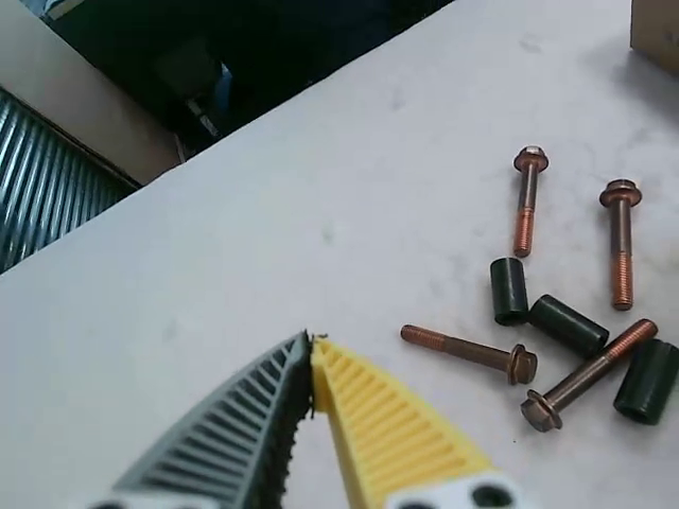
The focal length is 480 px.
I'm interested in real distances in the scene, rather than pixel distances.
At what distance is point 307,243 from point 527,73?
0.723 feet

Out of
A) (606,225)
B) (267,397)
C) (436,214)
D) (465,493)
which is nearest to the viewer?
(465,493)

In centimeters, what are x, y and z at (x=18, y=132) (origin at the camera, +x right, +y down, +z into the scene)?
(-80.5, -31.3, 119.6)

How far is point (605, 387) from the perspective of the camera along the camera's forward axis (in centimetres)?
23.0

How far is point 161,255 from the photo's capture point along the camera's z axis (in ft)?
1.58

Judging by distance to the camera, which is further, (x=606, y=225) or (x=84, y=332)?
(x=84, y=332)

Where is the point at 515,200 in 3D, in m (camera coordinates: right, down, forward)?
(0.114, -0.037, 0.316)

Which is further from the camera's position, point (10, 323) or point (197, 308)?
point (10, 323)

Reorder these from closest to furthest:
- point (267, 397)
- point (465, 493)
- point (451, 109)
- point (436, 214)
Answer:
point (465, 493) < point (267, 397) < point (436, 214) < point (451, 109)

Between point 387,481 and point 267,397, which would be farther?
point 267,397

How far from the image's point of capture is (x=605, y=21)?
374 millimetres

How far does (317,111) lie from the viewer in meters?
0.50

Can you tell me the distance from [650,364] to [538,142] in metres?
0.17

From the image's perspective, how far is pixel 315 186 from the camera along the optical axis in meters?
0.43

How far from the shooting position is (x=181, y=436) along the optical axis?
0.09 metres

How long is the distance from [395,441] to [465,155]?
302mm

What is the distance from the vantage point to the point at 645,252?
0.26m

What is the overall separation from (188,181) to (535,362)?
0.43 meters

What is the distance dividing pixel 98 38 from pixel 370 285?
2.04 m

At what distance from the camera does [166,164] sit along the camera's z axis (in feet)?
6.26

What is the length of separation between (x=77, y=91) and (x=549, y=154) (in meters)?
1.67

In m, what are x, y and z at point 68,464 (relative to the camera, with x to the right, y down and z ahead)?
(-0.218, 0.166, 0.384)

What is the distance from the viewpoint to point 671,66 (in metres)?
0.32
